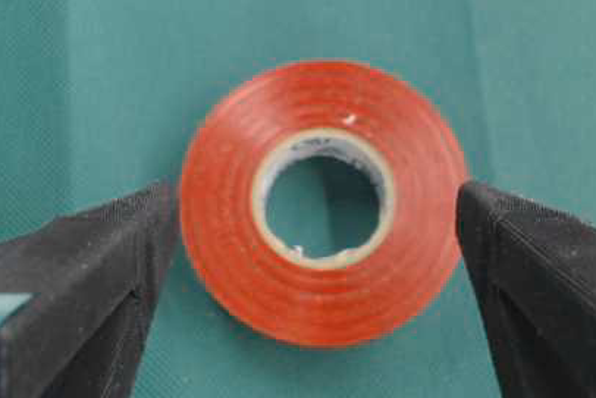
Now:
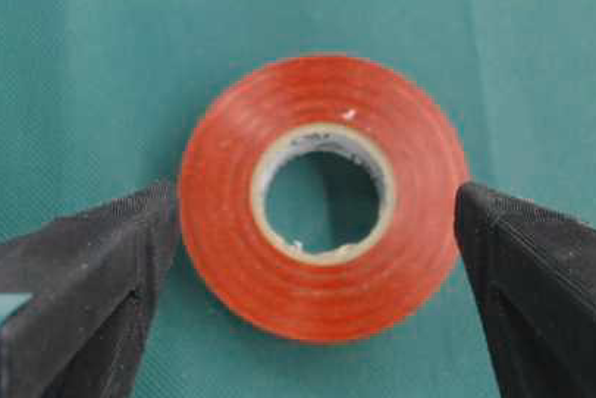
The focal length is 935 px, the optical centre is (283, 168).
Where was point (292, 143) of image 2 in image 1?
[293, 148]
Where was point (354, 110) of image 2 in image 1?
[355, 115]
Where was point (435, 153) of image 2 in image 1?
[435, 157]
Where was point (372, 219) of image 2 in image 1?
[372, 224]
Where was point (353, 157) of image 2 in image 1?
[353, 162]
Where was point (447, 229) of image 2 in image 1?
[447, 232]
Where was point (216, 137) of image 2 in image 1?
[217, 141]
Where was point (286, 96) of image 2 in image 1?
[287, 101]
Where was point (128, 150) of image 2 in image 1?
[129, 154]
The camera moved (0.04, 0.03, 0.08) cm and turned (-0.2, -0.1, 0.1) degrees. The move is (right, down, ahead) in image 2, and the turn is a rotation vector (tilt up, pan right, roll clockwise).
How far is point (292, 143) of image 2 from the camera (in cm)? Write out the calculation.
Same point in image 1: (293, 148)
Lens distortion: small
Corrected for the turn = (293, 148) rotated by (0.2, 0.1, -0.1) degrees = (295, 145)
Shift in x = 295 - 292 = 3 px, too small to triangulate
Estimated depth ≈ 24.1 cm
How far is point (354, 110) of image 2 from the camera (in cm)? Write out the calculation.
Same point in image 1: (355, 115)
Lens distortion: small
Corrected for the turn = (355, 115) rotated by (0.2, 0.1, -0.1) degrees = (357, 112)
Shift in x = 357 - 354 = 3 px, too small to triangulate
Estimated depth ≈ 23.9 cm
